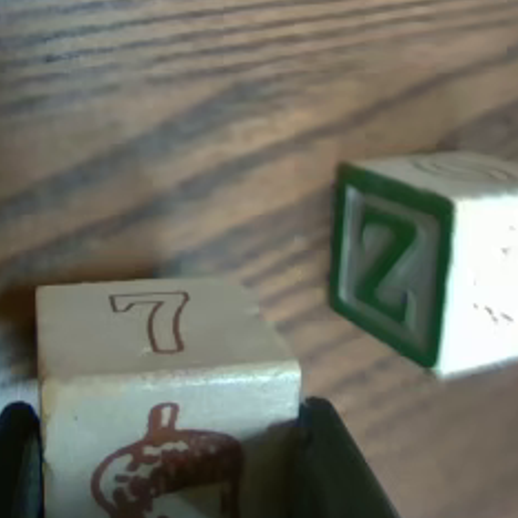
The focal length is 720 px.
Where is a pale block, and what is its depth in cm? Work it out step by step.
Pixel: (169, 373)
Edges: (43, 435), (291, 427)
Span in the image = √((291 − 43)² + (435 − 427)²) = 248 px
Real span ≈ 2.9 cm
Depth = focal length × real span / span in the image = 720 × 2.9 / 248 = 8.4 cm
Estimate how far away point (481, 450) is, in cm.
17.0
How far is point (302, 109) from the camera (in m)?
0.129
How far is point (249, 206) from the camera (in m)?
0.129
